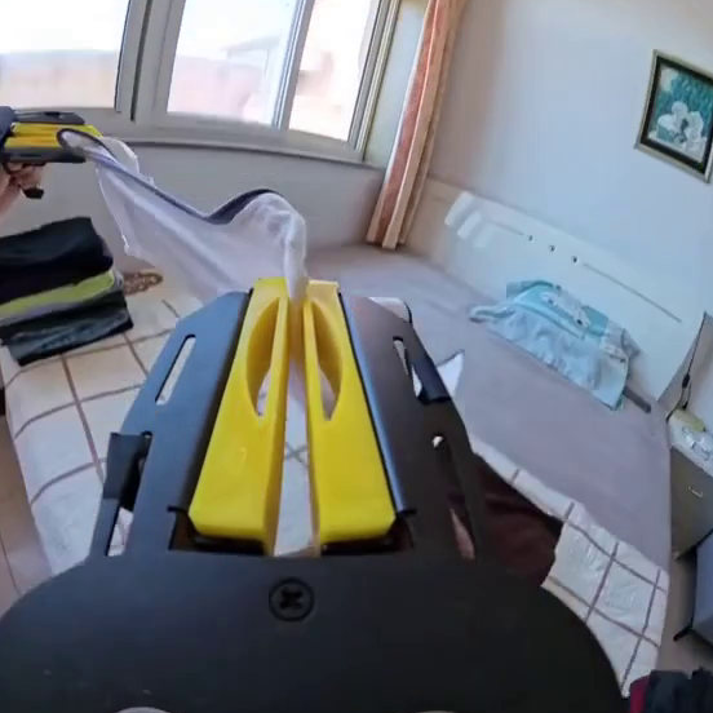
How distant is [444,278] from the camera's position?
208.8 cm

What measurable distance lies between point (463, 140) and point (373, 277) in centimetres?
111.3

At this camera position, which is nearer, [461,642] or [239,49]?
[461,642]

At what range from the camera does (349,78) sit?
178.2 centimetres

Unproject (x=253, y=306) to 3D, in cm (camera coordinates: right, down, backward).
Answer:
(-3.0, -1.5, -10.3)

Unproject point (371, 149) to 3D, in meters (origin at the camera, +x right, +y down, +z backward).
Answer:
(0.129, -1.328, -2.113)

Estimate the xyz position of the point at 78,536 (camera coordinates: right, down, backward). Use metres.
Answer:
(-0.466, 0.326, -0.462)

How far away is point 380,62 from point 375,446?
2.531m

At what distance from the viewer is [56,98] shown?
0.808 m

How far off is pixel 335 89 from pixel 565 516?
7.415ft

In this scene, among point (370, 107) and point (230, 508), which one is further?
point (370, 107)

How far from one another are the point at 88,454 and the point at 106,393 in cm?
18.9

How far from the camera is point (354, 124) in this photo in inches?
78.53

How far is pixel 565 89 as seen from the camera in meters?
1.506

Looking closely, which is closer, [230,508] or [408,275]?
[230,508]

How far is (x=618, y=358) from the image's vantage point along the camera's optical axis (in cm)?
154.2

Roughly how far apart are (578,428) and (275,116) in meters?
1.927

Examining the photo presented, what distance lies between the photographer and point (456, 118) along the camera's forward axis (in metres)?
1.942

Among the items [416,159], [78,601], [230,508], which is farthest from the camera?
[416,159]

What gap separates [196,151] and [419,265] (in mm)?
1406

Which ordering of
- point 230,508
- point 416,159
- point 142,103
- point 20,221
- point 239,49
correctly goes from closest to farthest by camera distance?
point 230,508 → point 20,221 → point 142,103 → point 239,49 → point 416,159

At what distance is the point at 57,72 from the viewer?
75.2cm

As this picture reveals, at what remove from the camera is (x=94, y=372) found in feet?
2.487
